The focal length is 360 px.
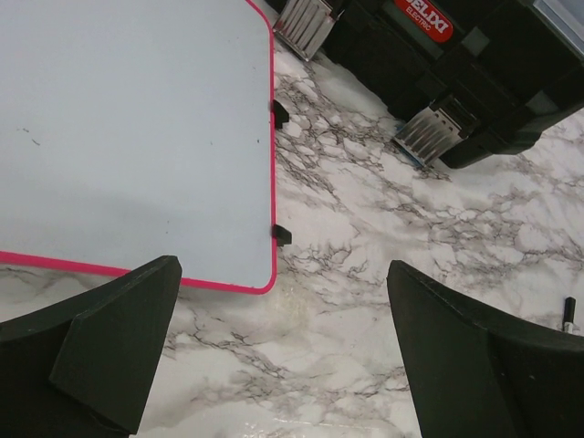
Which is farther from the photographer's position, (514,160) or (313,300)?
(514,160)

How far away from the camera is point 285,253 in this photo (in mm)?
402

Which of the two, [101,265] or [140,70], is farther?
[140,70]

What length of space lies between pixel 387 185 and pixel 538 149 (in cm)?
36.6

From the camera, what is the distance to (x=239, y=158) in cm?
35.1

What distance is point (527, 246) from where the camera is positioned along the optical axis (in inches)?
21.93

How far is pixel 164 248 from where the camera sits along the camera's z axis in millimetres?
265

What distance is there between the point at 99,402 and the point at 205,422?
10.65 inches

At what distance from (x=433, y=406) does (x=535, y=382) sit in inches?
1.98

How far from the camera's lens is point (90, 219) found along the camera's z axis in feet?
0.748

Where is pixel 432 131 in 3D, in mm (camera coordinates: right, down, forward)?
(183, -122, 474)

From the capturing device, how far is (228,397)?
0.338 metres

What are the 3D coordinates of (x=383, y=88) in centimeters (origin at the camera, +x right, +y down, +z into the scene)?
(12.6, -18.9, 50.1)

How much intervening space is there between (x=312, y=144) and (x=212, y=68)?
0.517 feet

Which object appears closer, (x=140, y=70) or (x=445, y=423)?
(x=445, y=423)

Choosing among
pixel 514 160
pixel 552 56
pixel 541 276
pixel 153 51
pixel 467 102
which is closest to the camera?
pixel 153 51

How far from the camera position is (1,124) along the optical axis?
0.201 metres

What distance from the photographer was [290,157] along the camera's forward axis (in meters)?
0.439

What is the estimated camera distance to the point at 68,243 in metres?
0.214

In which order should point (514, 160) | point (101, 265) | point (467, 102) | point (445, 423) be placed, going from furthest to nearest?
point (514, 160), point (467, 102), point (101, 265), point (445, 423)

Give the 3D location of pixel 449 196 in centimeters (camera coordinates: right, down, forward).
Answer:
(22.8, -3.9, 52.3)

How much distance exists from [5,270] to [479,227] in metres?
0.570

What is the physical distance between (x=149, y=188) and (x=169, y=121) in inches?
2.56
